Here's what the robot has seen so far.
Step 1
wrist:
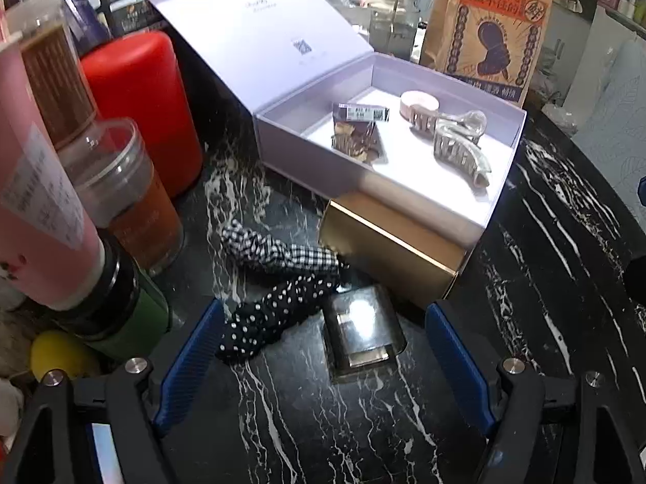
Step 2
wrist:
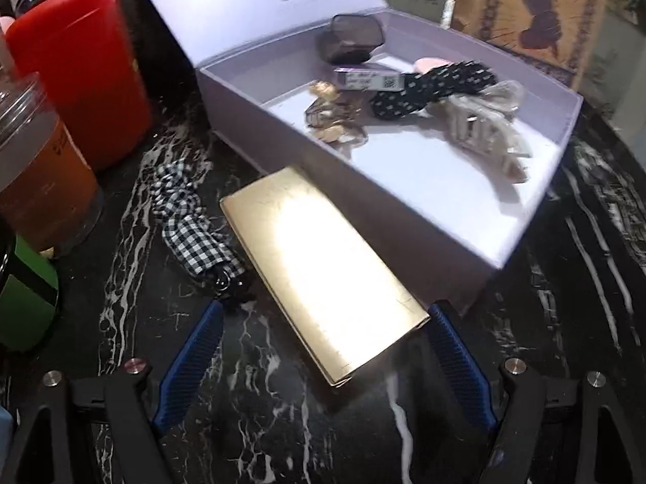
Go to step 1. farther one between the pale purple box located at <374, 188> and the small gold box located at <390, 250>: the pale purple box
